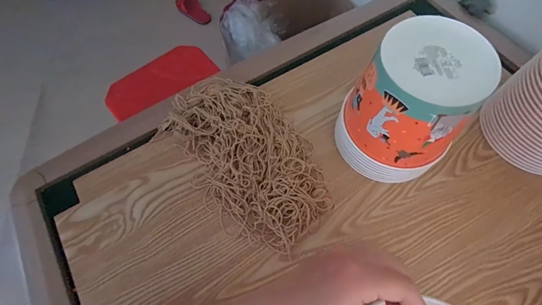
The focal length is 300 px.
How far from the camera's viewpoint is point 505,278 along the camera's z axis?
412 millimetres

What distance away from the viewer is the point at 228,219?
1.471ft

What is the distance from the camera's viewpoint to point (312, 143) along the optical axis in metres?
0.498

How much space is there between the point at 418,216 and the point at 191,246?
1.106ft

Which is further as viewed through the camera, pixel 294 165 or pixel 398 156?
pixel 294 165

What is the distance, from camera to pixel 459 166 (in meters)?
0.481

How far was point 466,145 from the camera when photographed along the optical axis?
0.498m

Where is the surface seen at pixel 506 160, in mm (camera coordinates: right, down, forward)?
(371, 12, 479)

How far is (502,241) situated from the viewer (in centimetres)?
43.1

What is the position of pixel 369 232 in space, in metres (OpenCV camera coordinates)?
(0.143, 0.116, 0.441)

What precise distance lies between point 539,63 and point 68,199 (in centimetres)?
73.6

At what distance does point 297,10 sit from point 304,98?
0.534 m

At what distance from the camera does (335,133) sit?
0.498 meters

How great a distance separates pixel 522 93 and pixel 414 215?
24.5cm

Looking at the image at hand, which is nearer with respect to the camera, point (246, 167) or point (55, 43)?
point (246, 167)

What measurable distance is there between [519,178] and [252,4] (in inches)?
31.02

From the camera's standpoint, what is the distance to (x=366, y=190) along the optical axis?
18.46 inches

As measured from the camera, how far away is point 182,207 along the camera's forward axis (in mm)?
462

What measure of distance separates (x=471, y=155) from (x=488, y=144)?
3.7 centimetres

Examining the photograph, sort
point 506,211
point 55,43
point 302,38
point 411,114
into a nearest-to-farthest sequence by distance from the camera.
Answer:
point 411,114 < point 506,211 < point 302,38 < point 55,43

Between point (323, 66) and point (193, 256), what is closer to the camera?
point (193, 256)

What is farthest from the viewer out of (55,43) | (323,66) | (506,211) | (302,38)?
(55,43)

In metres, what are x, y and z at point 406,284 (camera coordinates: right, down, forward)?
(0.090, 0.088, 0.203)
